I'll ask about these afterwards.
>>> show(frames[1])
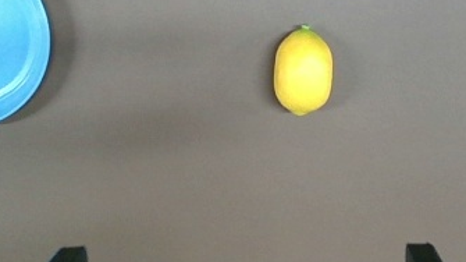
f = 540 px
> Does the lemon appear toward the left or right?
right
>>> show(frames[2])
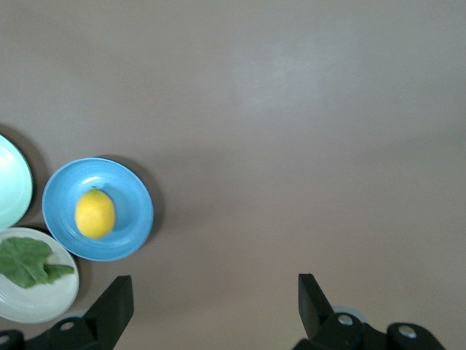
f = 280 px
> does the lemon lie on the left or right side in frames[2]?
left
